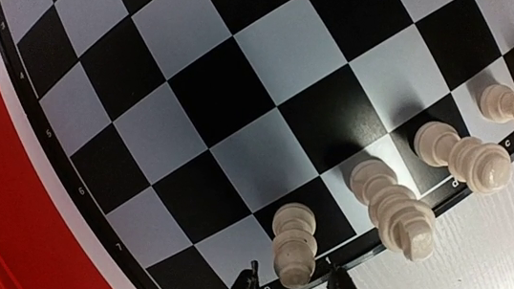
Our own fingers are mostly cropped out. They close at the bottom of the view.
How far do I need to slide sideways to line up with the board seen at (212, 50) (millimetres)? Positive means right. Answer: -31
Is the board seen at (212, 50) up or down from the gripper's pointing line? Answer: up
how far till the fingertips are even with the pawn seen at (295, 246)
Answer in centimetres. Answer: 0.8
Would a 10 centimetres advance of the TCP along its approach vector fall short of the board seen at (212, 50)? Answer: no
